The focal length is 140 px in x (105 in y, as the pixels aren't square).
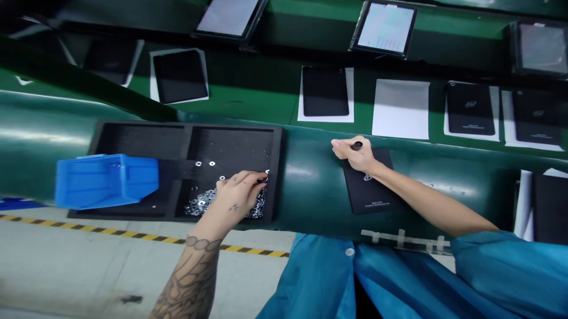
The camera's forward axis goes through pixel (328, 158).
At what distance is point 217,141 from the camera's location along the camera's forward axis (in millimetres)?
353

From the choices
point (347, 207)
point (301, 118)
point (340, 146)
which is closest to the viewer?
point (340, 146)

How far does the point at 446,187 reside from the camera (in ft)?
1.175

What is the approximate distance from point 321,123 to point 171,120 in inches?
14.10

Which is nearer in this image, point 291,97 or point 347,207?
point 347,207

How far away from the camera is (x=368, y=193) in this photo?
343mm

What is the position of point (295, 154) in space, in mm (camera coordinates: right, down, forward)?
(-84, -15, 357)

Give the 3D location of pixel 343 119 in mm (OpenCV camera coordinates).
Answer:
(41, -140, 378)

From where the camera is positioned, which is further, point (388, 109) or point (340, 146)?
point (388, 109)

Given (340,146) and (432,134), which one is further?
(432,134)

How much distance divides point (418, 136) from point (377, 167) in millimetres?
198

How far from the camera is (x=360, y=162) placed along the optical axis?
0.830 ft

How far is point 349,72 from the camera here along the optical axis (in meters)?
0.406

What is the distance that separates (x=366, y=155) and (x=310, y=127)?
0.627 ft

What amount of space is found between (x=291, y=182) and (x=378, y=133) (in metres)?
0.288

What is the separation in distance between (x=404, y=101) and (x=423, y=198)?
0.346 meters

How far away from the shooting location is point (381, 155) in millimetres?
359

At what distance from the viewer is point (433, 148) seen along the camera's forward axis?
1.204ft

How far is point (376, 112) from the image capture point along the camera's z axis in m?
0.389

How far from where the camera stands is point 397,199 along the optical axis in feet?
1.142

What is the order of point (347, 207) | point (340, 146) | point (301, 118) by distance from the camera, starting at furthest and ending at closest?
1. point (301, 118)
2. point (347, 207)
3. point (340, 146)

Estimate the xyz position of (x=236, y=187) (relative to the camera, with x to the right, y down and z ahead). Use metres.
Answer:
(-0.171, 0.072, 0.259)

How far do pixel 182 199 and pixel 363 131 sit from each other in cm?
49.9
